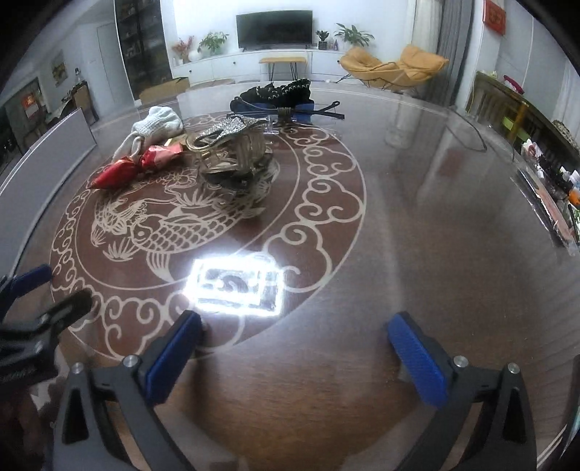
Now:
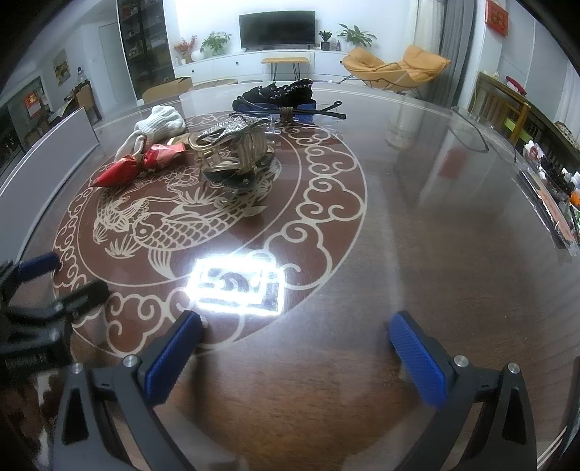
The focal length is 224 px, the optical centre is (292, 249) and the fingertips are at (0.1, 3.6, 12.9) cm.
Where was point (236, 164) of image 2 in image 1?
[234, 165]
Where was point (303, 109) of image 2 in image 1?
[301, 109]
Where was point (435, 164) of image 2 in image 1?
[433, 164]
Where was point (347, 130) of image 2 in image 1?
[345, 130]
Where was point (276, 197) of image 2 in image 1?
[275, 198]
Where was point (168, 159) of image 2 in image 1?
[165, 160]
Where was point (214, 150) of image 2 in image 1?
[212, 151]
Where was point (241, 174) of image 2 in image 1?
[239, 176]
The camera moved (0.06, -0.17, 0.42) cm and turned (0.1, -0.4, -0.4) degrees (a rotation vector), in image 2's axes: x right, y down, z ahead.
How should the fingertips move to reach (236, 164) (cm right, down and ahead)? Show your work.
In image 1: (234, 165)
Lens distortion: small
With the camera's turn undone = (234, 165) rotated by (-0.1, 0.4, 0.4) degrees = (236, 165)
Disparity in y = 165 - 164 = 1 px, too small to triangulate
Estimated depth ≈ 15.7 cm
Right of the camera ≈ -4.3 cm
Down from the camera ≈ -6.5 cm
From the fingertips = (right, down, depth) - fingertips = (-4.3, -6.5, 15.7) - (0.1, 3.6, 12.9) = (-4.4, -10.1, 2.8) cm
Is that point where the fingertips would close? no
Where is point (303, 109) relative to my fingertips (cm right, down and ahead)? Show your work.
In image 1: (301, 109)
Lens distortion: too large to triangulate
Estimated depth ≈ 24.6 cm
Right of the camera ≈ 1.4 cm
Down from the camera ≈ -18.1 cm
From the fingertips = (right, down, depth) - fingertips = (1.4, -18.1, 24.6) - (0.1, 3.6, 12.9) = (1.3, -21.7, 11.7) cm
Is that point where the fingertips would close? no
